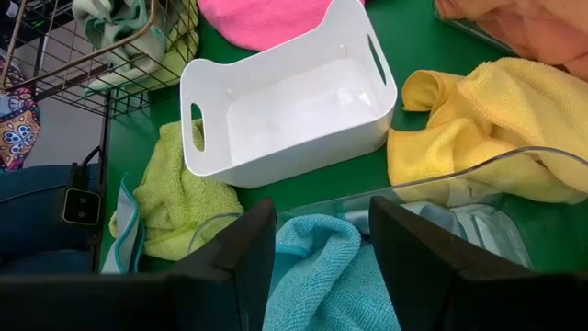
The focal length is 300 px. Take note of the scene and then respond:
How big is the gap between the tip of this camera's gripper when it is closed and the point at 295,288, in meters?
0.105

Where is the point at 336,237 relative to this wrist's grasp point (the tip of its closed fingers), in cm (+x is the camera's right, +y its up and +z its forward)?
(2.0, -3.4, 11.3)

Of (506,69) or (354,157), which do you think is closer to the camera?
(506,69)

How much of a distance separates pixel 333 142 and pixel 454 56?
6.97 inches

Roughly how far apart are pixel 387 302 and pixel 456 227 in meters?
0.097

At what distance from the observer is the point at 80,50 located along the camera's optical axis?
0.532 metres

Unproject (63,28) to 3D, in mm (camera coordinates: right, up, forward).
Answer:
(-445, 265, 569)

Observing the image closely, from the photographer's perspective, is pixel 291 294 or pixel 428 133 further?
pixel 428 133

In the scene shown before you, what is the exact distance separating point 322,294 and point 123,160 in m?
0.361

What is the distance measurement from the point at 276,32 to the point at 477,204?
0.303m

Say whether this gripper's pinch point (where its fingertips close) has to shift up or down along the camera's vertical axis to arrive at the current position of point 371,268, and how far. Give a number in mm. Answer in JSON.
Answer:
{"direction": "down", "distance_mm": 52}

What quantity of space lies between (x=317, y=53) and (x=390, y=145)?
5.89 inches

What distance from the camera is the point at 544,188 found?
0.210 meters

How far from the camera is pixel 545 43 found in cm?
25.8

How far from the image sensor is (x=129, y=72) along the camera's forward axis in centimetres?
38.7

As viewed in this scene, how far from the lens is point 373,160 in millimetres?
306

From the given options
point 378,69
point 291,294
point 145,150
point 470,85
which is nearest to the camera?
point 291,294

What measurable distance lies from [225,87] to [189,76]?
4.8 cm

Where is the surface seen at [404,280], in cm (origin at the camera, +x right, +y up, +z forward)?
(2.9, -3.0, 7.9)

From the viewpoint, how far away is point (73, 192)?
365mm

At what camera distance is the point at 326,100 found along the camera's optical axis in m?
0.338

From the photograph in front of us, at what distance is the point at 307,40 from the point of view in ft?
1.071

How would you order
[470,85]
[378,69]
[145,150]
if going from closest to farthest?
[470,85] → [378,69] → [145,150]

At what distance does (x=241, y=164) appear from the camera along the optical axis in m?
0.258

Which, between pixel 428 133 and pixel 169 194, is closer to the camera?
pixel 428 133

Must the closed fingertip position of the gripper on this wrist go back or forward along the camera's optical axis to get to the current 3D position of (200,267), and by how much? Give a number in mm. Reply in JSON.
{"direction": "back", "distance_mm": 48}

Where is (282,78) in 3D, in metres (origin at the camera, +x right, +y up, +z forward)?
(-0.016, 0.107, 0.364)
